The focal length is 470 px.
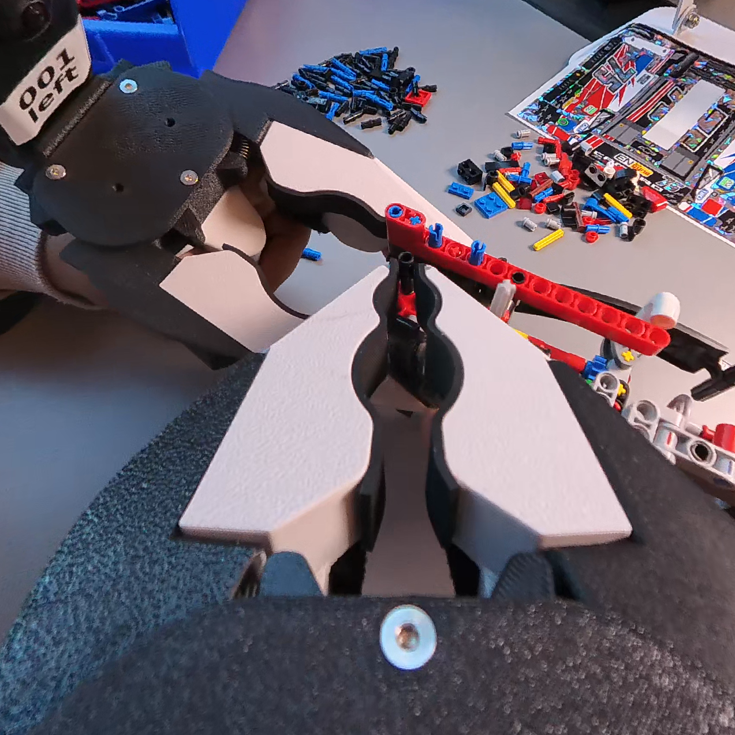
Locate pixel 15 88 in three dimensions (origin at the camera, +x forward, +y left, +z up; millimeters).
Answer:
(130, 96, 79)

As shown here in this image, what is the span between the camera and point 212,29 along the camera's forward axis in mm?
361

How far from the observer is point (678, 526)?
0.064m

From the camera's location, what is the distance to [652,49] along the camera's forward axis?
13.26 inches

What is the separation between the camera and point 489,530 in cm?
7.1

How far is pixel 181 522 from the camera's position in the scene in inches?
2.79

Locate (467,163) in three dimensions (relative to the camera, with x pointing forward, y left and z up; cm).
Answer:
(30.7, -7.3, 14.7)

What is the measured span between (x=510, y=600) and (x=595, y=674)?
10mm

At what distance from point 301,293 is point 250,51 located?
0.864 feet

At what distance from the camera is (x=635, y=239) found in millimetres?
279

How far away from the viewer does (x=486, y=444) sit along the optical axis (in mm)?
77

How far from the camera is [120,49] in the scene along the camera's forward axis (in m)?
0.338

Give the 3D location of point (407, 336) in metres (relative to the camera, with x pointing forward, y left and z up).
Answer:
(0.152, -0.015, 0.012)

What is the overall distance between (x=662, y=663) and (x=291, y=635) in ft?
0.127

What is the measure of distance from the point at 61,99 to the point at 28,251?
3.13 inches

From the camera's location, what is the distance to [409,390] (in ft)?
0.551
